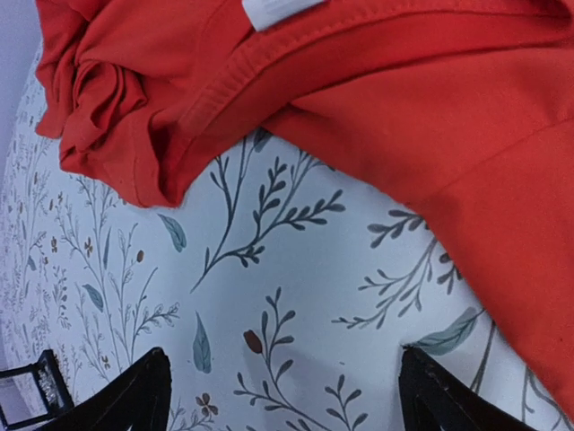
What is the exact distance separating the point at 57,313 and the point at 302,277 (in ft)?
0.854

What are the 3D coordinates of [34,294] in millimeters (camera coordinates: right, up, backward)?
(-289, -96, -263)

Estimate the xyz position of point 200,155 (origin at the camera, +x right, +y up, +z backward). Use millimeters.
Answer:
(-39, 26, -137)

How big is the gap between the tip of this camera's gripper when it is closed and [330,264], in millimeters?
40

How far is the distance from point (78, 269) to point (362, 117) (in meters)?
0.230

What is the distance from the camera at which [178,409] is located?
14.5cm

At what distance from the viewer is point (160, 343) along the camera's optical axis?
151mm

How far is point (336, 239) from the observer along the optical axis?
0.109 metres

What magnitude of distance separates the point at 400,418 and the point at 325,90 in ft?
0.403

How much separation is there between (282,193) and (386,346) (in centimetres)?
7.0

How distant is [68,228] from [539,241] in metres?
0.293

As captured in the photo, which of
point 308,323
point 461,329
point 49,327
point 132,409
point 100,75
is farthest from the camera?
point 49,327

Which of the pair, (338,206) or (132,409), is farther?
(338,206)

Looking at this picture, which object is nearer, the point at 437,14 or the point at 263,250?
the point at 437,14

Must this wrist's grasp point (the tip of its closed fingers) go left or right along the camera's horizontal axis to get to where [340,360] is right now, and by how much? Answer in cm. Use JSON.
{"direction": "right", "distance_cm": 2.1}

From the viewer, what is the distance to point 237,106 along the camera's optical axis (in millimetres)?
105

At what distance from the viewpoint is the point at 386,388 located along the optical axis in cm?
9.7

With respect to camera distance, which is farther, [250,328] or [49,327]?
[49,327]

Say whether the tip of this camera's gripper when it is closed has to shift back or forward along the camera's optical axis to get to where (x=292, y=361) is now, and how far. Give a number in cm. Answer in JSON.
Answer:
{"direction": "forward", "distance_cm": 2.1}

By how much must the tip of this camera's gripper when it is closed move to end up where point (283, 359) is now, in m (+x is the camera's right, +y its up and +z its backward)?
(-0.001, -0.009, -0.023)

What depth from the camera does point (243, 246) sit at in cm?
12.8

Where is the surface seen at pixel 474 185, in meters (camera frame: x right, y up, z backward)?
(0.053, 0.007, -0.073)

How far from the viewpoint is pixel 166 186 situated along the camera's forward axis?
13.9 cm

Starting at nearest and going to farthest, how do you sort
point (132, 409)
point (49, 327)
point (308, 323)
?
point (132, 409)
point (308, 323)
point (49, 327)

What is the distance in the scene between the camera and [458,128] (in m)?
0.072

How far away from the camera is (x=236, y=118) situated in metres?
0.112

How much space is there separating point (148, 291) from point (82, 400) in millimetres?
184
